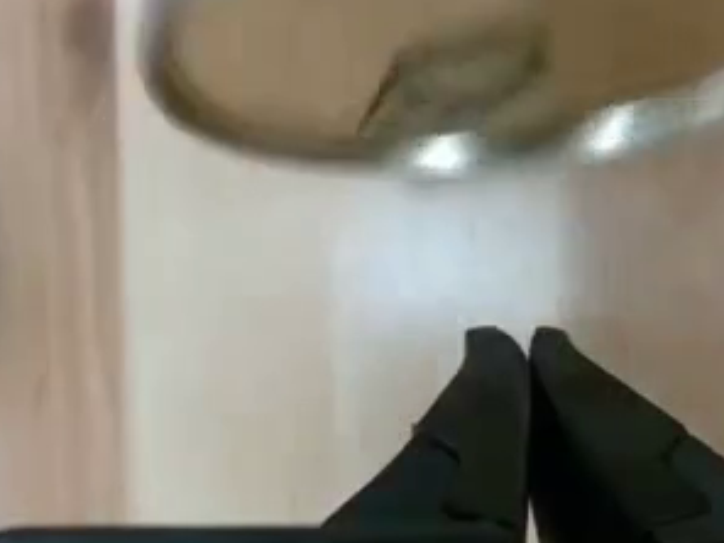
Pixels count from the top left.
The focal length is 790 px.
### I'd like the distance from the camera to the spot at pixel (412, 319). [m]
0.149 metres

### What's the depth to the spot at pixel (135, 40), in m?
0.167 metres

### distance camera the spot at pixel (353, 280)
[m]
0.152 metres

